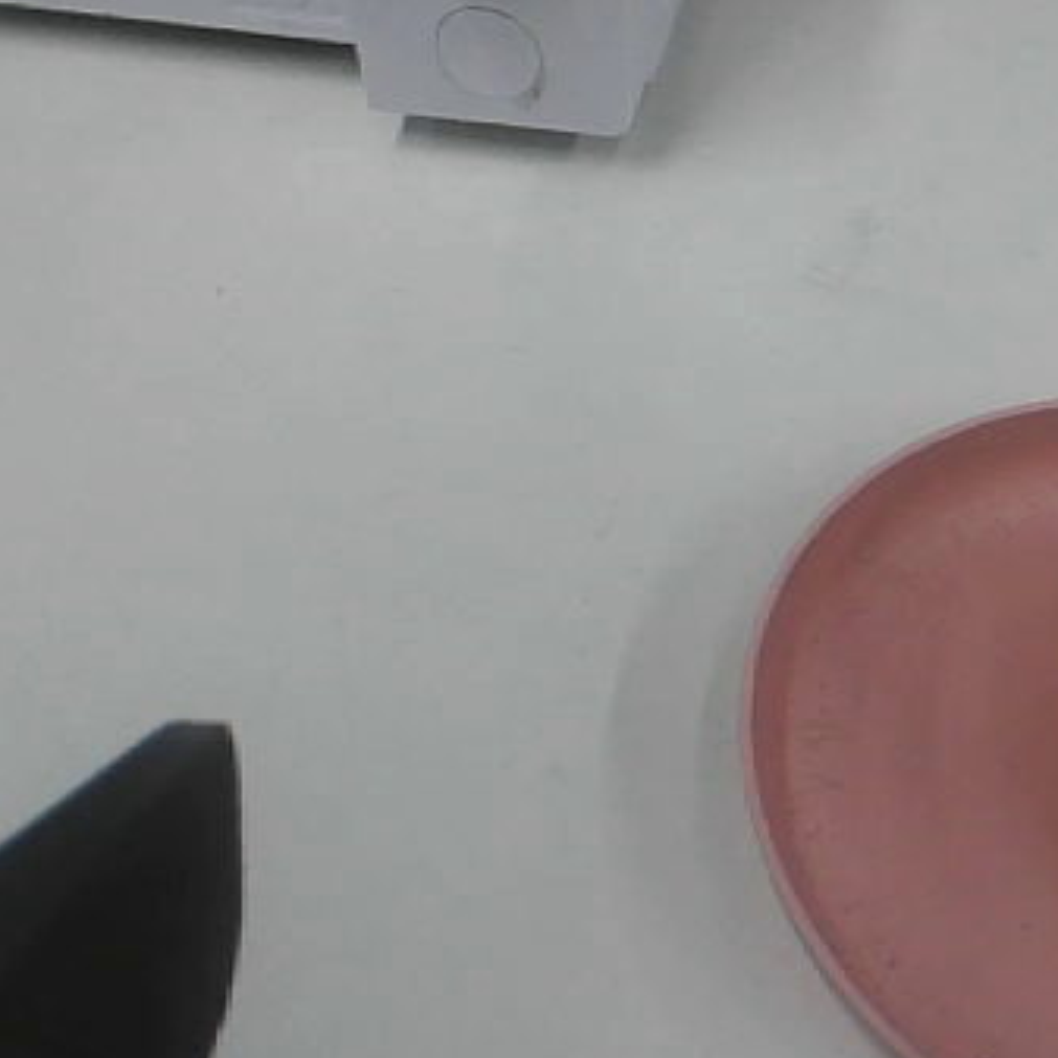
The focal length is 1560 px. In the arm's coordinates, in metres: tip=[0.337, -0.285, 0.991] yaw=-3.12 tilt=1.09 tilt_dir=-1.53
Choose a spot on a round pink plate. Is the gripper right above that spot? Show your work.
Round pink plate: at (912, 711)
Spot straight below the gripper: below the image
Offset right in the image ≈ 0.051 m
Offset up in the image ≈ 0.148 m
Image right, in the arm's axes = (cos(yaw), sin(yaw)) = (cos(-3.12), sin(-3.12)) = (-1.000, -0.022)
Image up, in the arm's axes = (-sin(yaw), cos(yaw)) = (0.022, -1.000)
Move = offset right × image right + offset up × image up = 0.051 × (-1.000, -0.022) + 0.148 × (0.022, -1.000) = (-0.048, -0.149) m
Target = tip + move = (0.337, -0.285) + (-0.048, -0.149) = (0.289, -0.434) m
Distance to move = √((-0.048)² + (-0.149)²) = 0.157 m
Lined up (within 0.02 m)? 0.157 ≥ 0.02, so no
